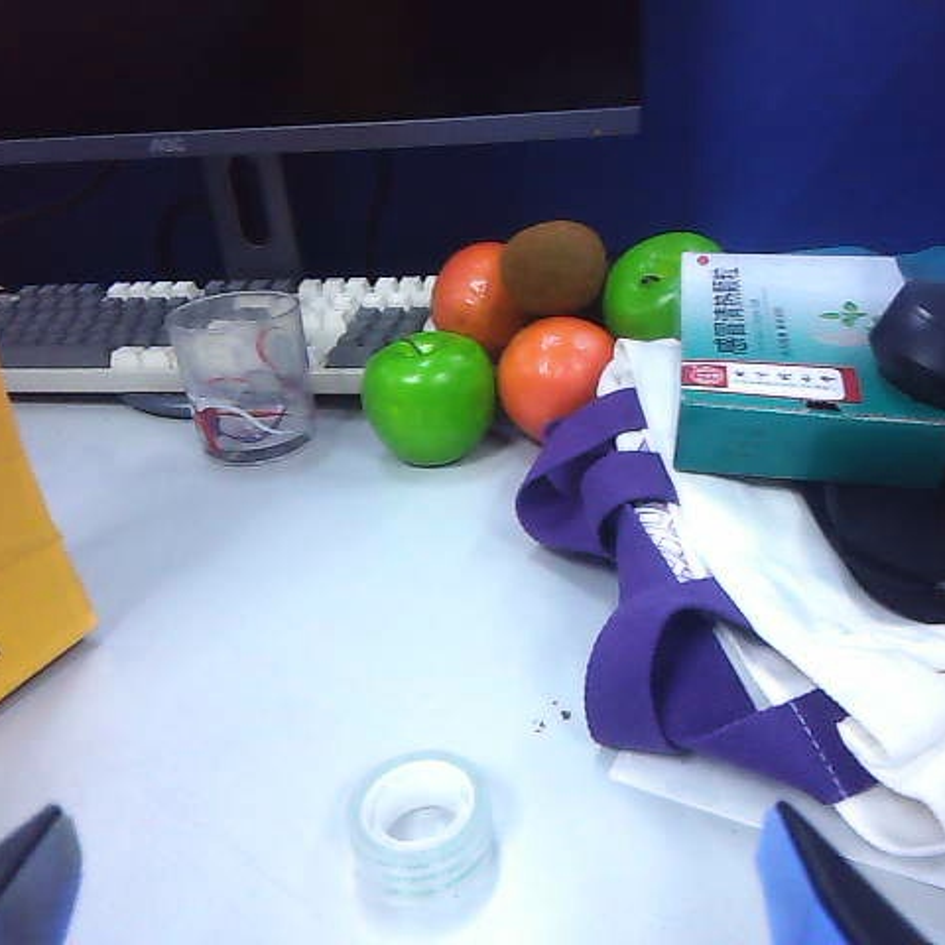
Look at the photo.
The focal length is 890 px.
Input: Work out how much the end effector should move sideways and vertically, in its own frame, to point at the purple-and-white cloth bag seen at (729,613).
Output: Right by 3.2 inches and down by 4.6 inches.
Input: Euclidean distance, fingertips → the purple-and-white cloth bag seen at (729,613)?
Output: 8.8 inches.
